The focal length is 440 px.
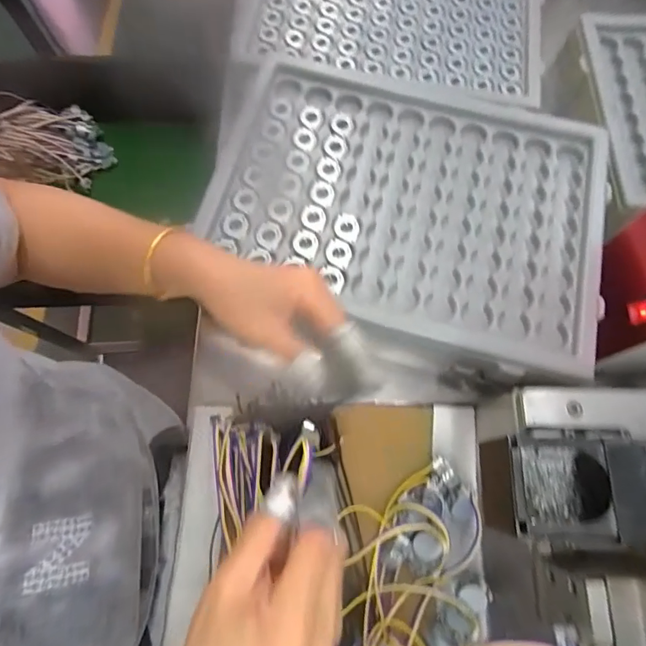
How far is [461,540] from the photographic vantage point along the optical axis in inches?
15.40

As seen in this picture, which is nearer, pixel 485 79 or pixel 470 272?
pixel 470 272

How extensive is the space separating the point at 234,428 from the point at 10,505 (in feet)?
0.70

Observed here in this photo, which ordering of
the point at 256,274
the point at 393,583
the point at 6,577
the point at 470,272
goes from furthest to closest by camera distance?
the point at 470,272, the point at 393,583, the point at 256,274, the point at 6,577

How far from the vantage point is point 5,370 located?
215 mm

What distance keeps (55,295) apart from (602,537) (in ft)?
2.67

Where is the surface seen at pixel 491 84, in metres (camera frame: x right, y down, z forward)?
(0.222, -0.315, 0.549)

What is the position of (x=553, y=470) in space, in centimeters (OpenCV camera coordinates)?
(15.7, 9.9, 29.5)

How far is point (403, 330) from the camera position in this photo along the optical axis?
15.67 inches

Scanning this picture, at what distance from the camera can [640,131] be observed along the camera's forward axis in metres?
0.51

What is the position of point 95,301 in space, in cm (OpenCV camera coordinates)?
(-39.7, -4.1, 78.9)

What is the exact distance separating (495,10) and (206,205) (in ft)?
1.68

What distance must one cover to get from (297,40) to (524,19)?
1.064ft

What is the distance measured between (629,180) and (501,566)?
44.8 centimetres

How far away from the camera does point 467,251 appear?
430 mm

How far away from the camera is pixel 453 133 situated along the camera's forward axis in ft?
1.54

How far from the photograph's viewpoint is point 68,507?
0.23 m

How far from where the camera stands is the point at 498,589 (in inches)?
14.54

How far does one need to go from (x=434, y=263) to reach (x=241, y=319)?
0.764ft

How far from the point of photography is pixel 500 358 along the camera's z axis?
0.39m

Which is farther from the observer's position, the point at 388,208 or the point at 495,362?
the point at 388,208

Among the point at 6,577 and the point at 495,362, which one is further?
the point at 495,362

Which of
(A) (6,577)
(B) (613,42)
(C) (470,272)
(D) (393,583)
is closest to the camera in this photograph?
(A) (6,577)
